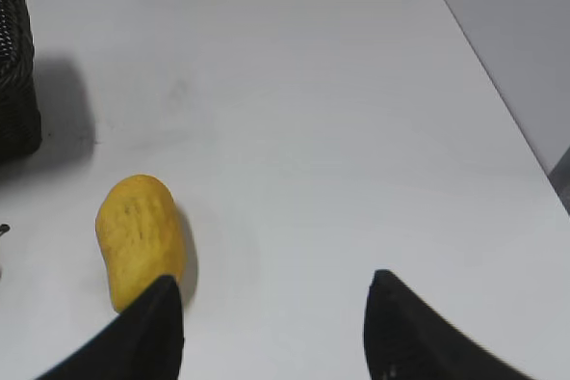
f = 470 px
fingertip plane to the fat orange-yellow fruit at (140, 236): 20.3 cm
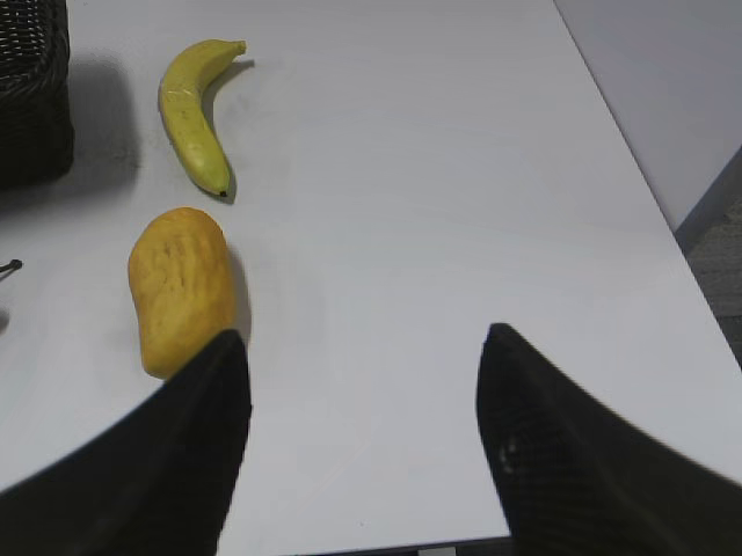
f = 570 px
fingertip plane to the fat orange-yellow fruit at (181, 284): 20.0 cm
